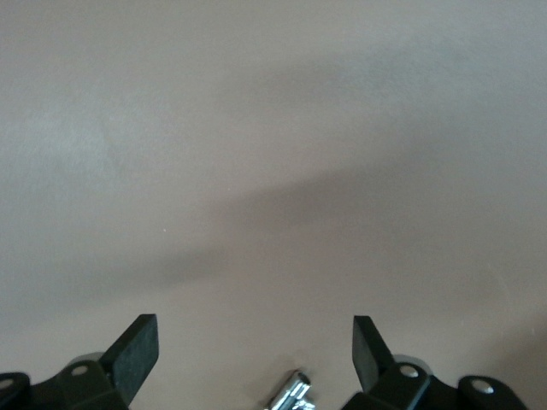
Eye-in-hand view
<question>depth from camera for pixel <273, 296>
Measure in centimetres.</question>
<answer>30.0 centimetres.</answer>
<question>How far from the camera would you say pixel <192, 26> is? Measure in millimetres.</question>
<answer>233 millimetres.</answer>
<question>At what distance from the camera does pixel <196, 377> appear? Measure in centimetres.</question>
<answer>31.5 centimetres.</answer>
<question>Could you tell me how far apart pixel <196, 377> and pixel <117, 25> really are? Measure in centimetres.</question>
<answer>30.4 centimetres.</answer>
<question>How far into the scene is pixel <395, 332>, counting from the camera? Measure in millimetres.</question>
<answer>328 millimetres.</answer>
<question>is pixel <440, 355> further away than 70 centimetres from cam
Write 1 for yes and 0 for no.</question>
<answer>0</answer>
